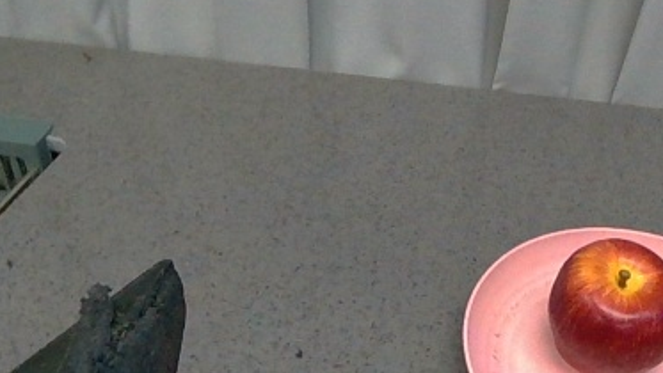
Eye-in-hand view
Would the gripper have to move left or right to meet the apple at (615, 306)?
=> Right, judging by the image.
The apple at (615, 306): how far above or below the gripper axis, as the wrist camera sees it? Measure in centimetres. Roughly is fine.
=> About 21 centimetres down.
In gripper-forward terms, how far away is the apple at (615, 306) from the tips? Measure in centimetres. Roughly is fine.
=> Something like 23 centimetres.
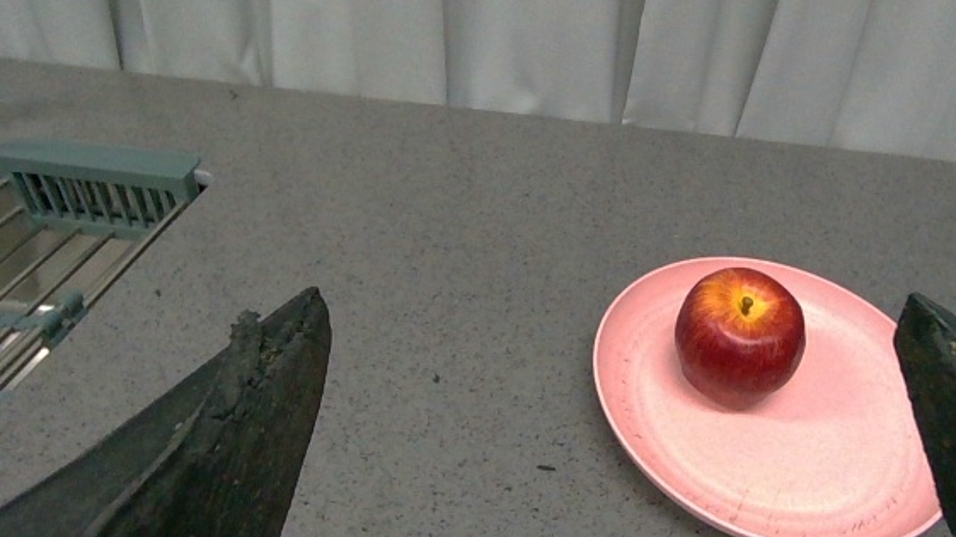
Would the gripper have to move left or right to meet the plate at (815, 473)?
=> Right, judging by the image.
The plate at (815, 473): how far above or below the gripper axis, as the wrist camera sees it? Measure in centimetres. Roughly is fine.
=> About 28 centimetres down.
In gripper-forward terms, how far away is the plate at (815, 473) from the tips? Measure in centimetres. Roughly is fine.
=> Something like 18 centimetres.
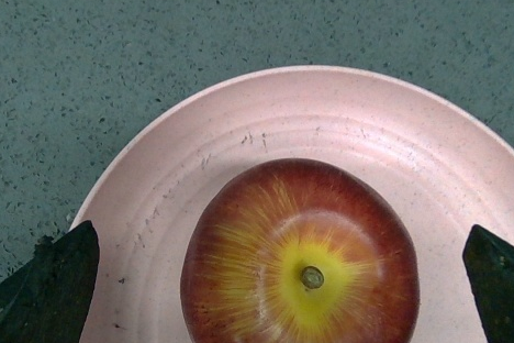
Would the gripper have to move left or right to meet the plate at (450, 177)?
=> Right, judging by the image.
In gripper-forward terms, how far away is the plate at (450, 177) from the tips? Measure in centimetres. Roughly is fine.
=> Something like 10 centimetres.
